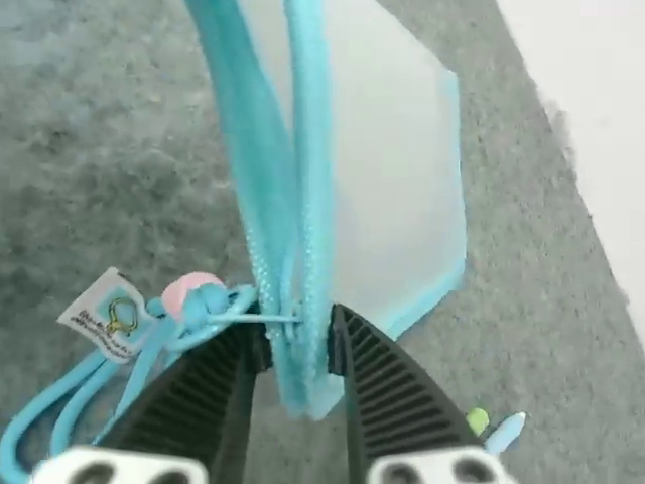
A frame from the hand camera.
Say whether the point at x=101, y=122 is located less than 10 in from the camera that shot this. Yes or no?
yes
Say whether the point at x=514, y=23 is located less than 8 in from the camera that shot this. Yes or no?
no
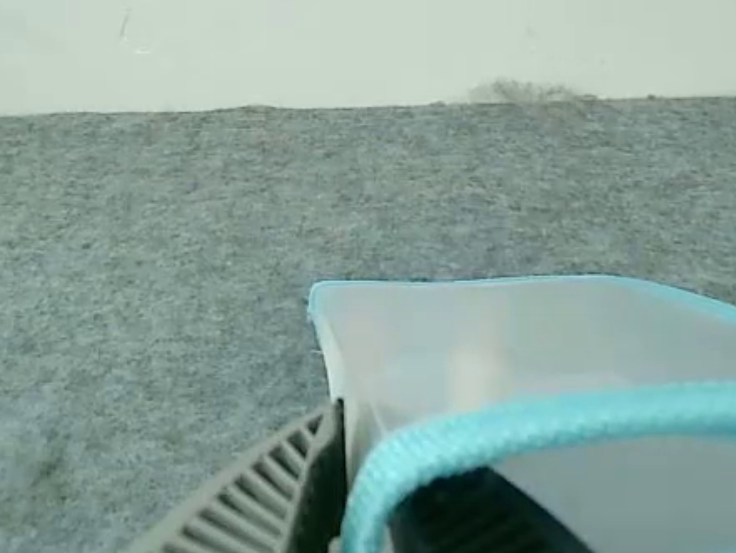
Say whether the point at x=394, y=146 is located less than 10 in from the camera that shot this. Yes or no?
no
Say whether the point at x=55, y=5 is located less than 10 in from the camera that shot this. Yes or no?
no
